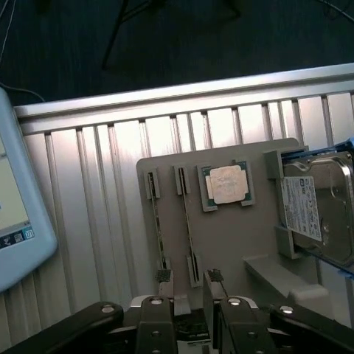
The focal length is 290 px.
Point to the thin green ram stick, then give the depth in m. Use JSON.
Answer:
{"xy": [189, 235], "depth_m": 0.347}

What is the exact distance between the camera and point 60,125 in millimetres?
362

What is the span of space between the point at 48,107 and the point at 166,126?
150mm

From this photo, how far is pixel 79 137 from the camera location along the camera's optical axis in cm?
36.9

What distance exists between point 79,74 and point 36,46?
221mm

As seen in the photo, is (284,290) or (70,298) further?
(70,298)

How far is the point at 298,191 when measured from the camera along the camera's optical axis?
30.4 cm

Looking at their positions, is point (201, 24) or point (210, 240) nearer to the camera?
point (210, 240)

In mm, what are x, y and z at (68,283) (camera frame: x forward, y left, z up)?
(359, 136, -135)

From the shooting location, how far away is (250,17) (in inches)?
48.51

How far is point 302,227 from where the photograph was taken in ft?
1.013

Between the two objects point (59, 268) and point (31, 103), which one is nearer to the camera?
point (59, 268)

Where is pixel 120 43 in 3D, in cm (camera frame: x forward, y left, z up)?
(118.8, 23.2, 54.7)

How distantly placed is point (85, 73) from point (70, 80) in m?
0.067

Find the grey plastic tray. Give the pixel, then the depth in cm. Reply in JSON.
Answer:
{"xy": [236, 243], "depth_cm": 36.5}

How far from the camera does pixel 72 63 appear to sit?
1.179 meters

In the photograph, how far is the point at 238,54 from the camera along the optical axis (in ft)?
3.975

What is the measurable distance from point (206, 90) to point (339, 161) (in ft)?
0.638

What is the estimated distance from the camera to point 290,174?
1.042 ft
